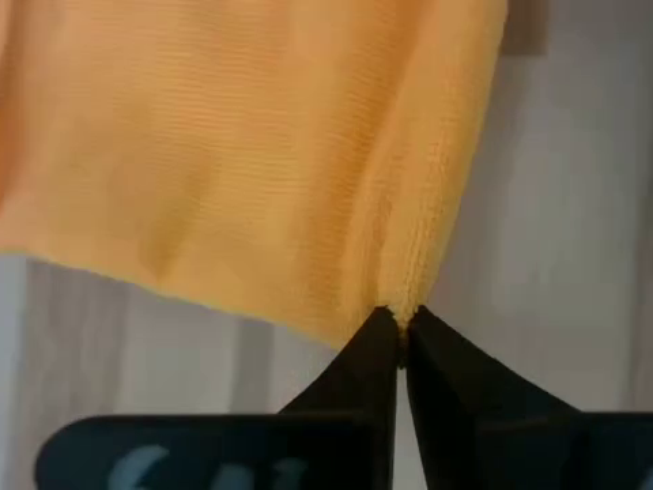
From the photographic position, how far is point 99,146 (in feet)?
0.532

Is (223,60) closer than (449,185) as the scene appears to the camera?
No

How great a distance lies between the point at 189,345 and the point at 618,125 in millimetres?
156

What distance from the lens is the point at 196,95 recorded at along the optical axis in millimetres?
149

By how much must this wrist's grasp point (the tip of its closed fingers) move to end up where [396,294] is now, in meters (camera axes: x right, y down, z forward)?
(-0.001, -0.008, -0.003)

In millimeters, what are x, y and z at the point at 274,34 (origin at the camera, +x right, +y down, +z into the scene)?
(-17, -68, 145)

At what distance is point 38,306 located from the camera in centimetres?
17.8

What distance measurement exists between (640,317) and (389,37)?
11.1cm

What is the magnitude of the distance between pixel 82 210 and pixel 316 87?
0.096 metres

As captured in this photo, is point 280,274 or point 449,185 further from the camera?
point 280,274

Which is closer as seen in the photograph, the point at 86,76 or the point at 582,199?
the point at 582,199

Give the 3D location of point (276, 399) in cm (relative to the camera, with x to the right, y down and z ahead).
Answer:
(-1.7, 5.3, 15.2)

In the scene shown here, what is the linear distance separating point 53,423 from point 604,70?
230mm

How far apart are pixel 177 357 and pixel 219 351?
1.7 centimetres

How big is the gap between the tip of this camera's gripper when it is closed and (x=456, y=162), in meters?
0.042

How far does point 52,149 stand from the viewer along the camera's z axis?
0.170 m

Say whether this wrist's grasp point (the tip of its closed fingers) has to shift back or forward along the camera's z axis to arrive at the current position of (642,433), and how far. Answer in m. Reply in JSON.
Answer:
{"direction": "back", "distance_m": 0.076}

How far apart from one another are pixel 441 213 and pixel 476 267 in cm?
4.0

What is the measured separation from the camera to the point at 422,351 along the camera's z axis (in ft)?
0.267

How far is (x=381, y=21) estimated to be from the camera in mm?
132

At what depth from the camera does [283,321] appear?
0.457ft

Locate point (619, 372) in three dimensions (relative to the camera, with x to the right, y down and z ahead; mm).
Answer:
(87, 38, 123)

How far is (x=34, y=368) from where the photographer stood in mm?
178

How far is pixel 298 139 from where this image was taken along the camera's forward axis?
5.48 inches

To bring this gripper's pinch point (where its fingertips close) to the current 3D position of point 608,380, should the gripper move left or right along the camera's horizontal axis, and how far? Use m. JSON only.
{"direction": "right", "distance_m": 0.066}
